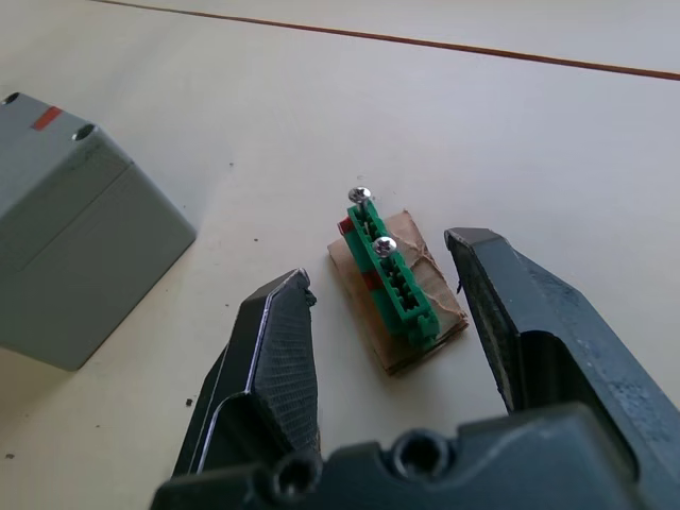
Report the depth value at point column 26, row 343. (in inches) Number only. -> 4.7
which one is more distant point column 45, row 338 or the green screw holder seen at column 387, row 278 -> point column 45, row 338
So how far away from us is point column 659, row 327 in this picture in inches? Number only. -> 3.9
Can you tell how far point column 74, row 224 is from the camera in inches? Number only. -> 4.6
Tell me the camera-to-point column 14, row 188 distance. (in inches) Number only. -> 4.2
